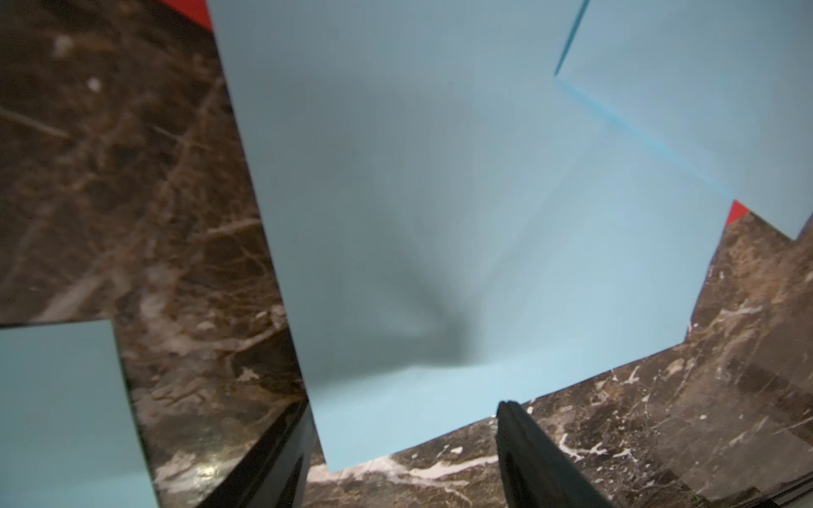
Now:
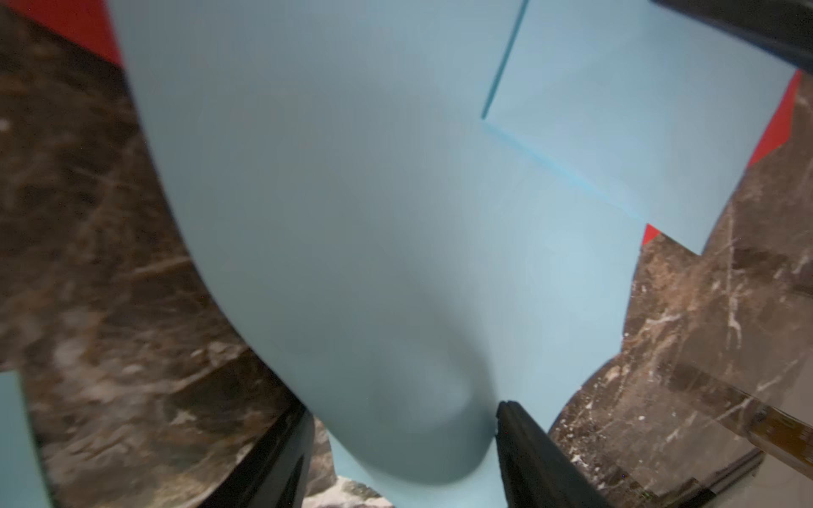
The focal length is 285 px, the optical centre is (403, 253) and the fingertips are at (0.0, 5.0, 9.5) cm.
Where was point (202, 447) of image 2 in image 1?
[264, 404]
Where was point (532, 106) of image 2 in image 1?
[612, 65]
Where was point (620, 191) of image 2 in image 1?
[708, 163]
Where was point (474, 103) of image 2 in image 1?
[545, 61]
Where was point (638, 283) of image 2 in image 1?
[716, 268]
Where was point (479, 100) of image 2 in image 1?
[553, 56]
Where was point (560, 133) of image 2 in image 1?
[643, 96]
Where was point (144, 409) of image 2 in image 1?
[214, 364]
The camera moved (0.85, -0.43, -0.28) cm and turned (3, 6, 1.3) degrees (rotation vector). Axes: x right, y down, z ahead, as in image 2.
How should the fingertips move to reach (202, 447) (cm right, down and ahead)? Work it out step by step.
In image 1: (264, 404)
Lens distortion: small
Corrected for the turn = (264, 404) rotated by (-3, -6, -1.3) degrees = (224, 437)
Parallax in x = 224 - 202 = 22 px
Pixels from centre = 224 - 403 = -179 px
Depth = (focal length · move right - pixels from centre · move ahead) / parallax = (285 · 0.85 - (-179) · (-0.28)) / 22 = (242.25 - 50.12) / 22 = 192.13 / 22 = 8.7 cm
Right of the camera ≈ -6.2 cm
Down from the camera ≈ 5.6 cm
From the fingertips = (right, down, depth) - fingertips = (-6.2, 5.6, 8.7) - (0.0, 5.0, 9.5) = (-6.2, 0.6, -0.8) cm
Is that point where the fingertips would close? no
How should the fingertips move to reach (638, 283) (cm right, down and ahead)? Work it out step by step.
In image 1: (716, 268)
Lens distortion: small
Corrected for the turn = (716, 268) rotated by (-3, -6, -1.3) degrees = (658, 275)
Parallax in x = 658 - 638 = 20 px
Pixels from centre = 658 - 403 = 255 px
Depth = (focal length · move right - pixels from centre · move ahead) / parallax = (285 · 0.85 - 255 · (-0.28)) / 20 = (242.25 - (-71.4)) / 20 = 313.65 / 20 = 15.7 cm
Right of the camera ≈ 13.0 cm
Down from the camera ≈ 1.5 cm
From the fingertips = (right, down, depth) - fingertips = (13.0, 1.5, 15.7) - (0.0, 5.0, 9.5) = (13.0, -3.5, 6.2) cm
Is that point where the fingertips would close? no
